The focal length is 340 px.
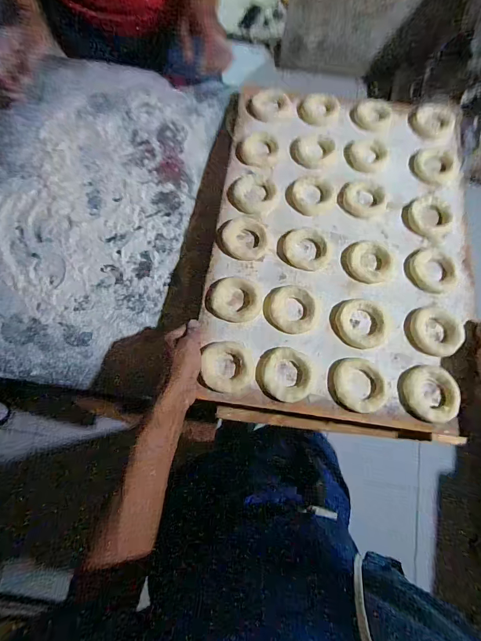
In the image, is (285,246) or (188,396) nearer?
(188,396)

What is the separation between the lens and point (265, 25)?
1784mm

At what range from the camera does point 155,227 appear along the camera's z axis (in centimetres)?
61.6

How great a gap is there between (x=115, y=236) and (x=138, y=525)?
0.460 metres

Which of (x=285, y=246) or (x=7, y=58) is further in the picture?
(x=7, y=58)

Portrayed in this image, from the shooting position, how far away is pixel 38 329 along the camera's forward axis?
57.0cm

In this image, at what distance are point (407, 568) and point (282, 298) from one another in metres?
0.653

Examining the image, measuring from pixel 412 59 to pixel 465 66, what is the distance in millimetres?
299

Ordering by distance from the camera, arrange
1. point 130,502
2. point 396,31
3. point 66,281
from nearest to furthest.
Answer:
1. point 130,502
2. point 66,281
3. point 396,31

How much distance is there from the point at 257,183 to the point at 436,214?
0.304 meters

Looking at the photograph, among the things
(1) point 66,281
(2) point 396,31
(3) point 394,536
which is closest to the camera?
(1) point 66,281

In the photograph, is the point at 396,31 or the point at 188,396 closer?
the point at 188,396

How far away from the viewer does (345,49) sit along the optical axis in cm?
160.3

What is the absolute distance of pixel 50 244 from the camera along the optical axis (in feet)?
1.974

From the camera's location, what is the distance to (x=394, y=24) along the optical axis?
146.2 cm

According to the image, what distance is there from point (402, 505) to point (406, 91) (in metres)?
1.711

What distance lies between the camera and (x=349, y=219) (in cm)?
55.6

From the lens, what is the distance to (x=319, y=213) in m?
0.558

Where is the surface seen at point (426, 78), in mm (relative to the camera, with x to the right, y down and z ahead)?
(753, -981, 1371)

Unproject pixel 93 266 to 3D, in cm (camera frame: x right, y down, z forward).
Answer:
(-26.0, -9.6, 59.6)

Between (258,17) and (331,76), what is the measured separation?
0.512 meters

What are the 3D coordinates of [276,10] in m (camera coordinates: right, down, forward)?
(0.187, -1.601, 1.744)

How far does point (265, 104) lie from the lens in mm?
628
